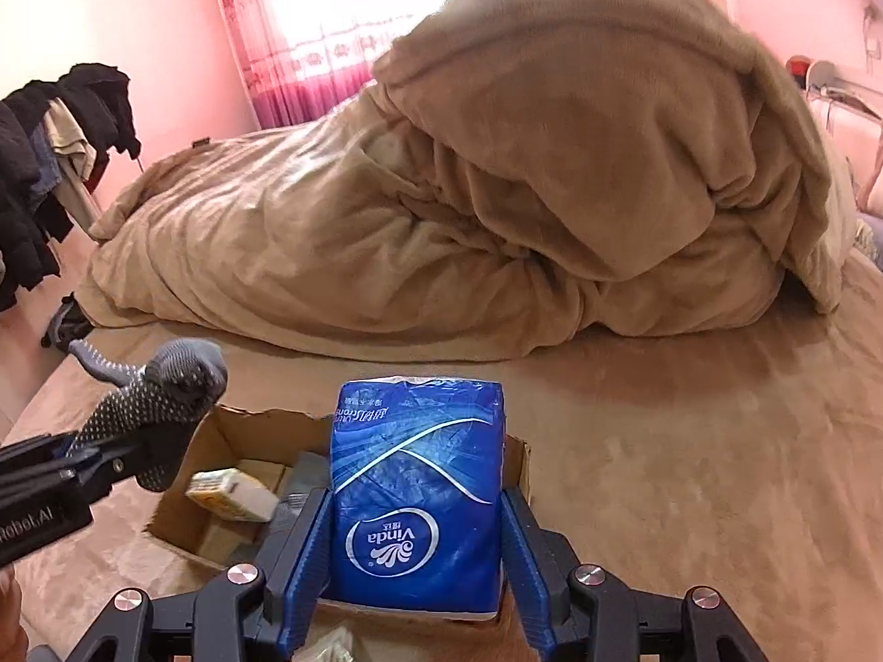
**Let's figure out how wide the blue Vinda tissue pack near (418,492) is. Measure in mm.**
That'd be about 49 mm.

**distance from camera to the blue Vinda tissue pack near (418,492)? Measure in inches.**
Depth: 4.3 in.

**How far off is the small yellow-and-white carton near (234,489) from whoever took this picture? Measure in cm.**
25.1 cm, roughly.

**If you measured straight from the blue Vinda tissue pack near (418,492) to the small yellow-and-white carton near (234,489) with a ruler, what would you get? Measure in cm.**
About 19.2 cm apart.

